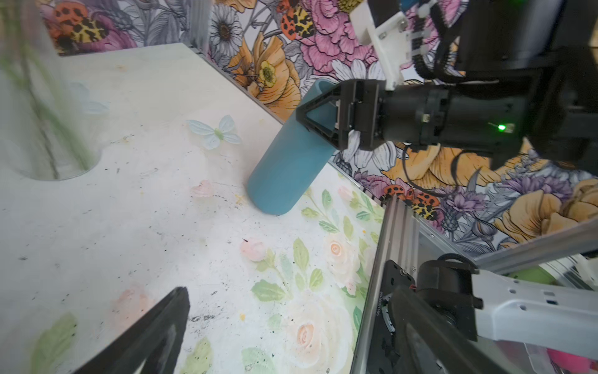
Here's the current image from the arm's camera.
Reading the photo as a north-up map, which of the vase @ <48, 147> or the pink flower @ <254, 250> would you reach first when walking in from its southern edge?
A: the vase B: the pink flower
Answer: B: the pink flower
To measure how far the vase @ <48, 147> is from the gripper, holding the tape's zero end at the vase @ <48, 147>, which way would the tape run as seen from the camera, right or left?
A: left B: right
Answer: B: right
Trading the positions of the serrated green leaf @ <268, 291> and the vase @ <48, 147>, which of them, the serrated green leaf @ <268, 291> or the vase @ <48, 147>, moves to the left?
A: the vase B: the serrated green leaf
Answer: B: the serrated green leaf
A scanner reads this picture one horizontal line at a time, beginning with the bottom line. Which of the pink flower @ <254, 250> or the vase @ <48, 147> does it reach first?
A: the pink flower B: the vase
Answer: A: the pink flower
